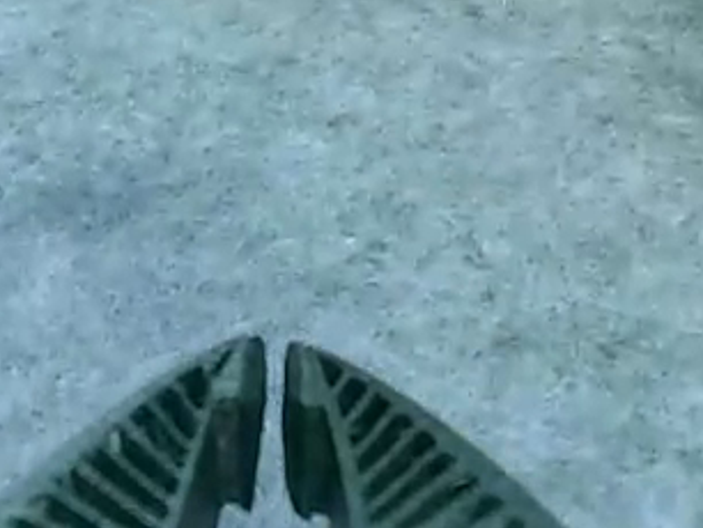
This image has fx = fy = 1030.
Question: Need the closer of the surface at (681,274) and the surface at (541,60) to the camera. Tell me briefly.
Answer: The surface at (681,274) is nearer.

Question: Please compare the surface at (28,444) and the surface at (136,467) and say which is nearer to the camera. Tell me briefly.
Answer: It's the surface at (136,467).

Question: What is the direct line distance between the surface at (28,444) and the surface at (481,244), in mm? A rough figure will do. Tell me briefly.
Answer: Looks like 91 mm.

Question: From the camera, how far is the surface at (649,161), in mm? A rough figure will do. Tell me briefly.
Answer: 209 mm, roughly.

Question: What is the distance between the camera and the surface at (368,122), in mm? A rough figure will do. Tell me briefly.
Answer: 220 mm from the camera.

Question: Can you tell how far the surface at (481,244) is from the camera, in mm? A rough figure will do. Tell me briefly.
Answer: 202 mm or so.

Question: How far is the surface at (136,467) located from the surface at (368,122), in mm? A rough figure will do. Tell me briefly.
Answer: I get 132 mm.

